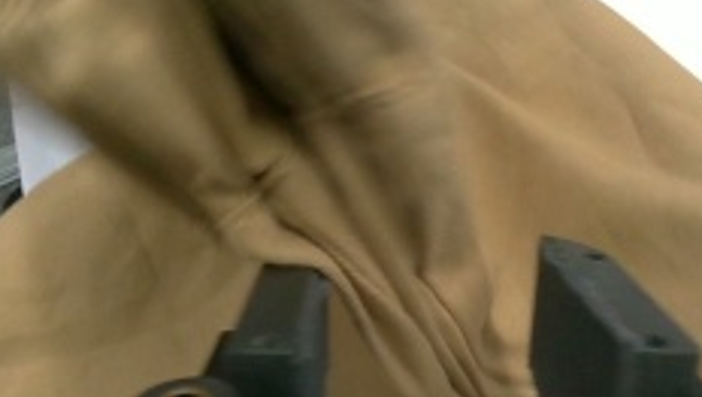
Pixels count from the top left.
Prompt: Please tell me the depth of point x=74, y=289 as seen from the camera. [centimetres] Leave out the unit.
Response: 19.4

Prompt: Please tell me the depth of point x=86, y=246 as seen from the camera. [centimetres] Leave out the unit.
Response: 19.8

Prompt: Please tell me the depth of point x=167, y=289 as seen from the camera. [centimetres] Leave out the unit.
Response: 19.4

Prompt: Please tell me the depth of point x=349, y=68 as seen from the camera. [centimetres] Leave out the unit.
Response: 10.1

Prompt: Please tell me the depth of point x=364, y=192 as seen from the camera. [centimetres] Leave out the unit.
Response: 10.8

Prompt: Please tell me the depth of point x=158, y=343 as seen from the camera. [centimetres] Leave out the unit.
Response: 18.7

